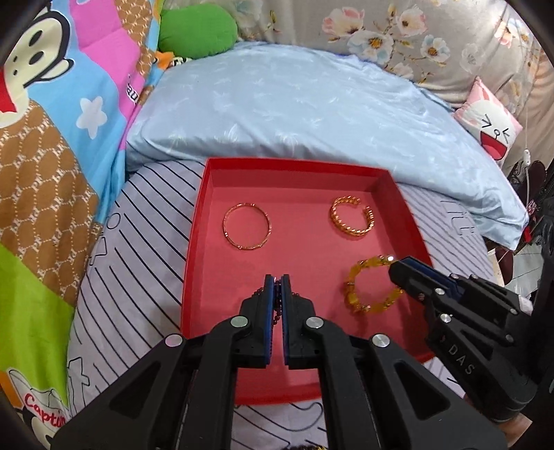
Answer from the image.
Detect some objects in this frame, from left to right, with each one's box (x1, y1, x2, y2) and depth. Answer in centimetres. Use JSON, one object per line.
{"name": "light blue pillow", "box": [127, 43, 527, 248], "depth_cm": 35.2}
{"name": "red tray", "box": [181, 158, 432, 404], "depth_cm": 23.6}
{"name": "thin gold bangle", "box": [330, 196, 374, 237], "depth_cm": 26.6}
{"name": "yellow beaded bracelet", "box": [345, 255, 403, 313], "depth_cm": 19.9}

